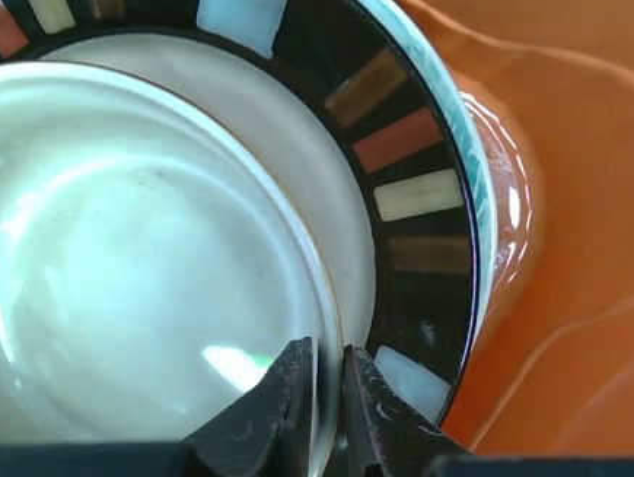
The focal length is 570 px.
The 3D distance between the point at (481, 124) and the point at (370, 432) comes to 160 mm.
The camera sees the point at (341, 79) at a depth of 182 mm.
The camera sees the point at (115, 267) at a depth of 169 mm.
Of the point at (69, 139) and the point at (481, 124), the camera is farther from the point at (481, 124).
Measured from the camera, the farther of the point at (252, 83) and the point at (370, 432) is the point at (252, 83).
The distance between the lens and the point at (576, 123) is 172 mm.
